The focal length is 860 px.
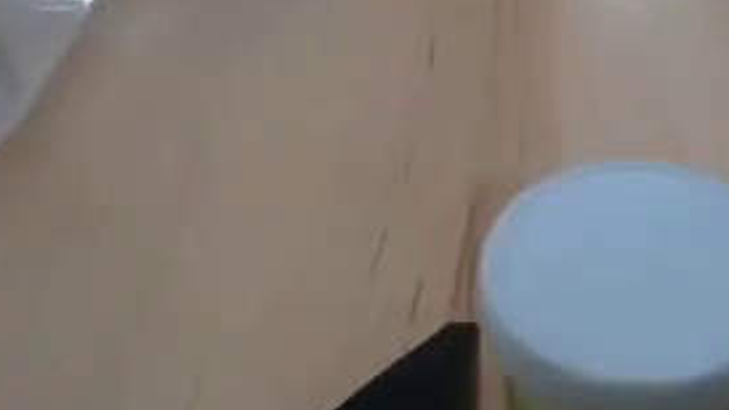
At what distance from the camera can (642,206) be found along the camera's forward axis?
80 millimetres

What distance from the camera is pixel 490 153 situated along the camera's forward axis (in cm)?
18.2

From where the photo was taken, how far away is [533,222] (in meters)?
0.082

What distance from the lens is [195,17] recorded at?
242 mm

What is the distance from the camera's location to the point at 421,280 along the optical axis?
0.523 ft

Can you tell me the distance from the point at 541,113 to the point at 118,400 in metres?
0.103

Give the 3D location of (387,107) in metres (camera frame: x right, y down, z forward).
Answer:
(0.006, -0.022, 0.200)

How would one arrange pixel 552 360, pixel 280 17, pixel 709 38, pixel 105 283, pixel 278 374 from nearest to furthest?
1. pixel 552 360
2. pixel 278 374
3. pixel 105 283
4. pixel 709 38
5. pixel 280 17

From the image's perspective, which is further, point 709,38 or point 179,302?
point 709,38

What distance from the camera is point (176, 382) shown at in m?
0.152

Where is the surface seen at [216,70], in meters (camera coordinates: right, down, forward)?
(-0.034, -0.033, 0.220)

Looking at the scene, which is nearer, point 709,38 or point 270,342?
point 270,342

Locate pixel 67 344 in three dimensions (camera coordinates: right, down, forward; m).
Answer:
(-0.051, 0.025, 0.162)

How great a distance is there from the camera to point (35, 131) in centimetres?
21.2

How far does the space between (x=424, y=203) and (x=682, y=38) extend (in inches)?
3.24

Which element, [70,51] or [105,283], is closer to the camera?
[105,283]

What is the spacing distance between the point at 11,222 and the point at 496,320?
139mm

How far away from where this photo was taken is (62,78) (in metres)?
0.228

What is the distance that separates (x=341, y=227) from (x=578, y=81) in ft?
0.222

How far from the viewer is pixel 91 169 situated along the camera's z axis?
0.651ft

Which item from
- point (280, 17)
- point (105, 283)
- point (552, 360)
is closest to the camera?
point (552, 360)

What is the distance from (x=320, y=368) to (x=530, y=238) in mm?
76
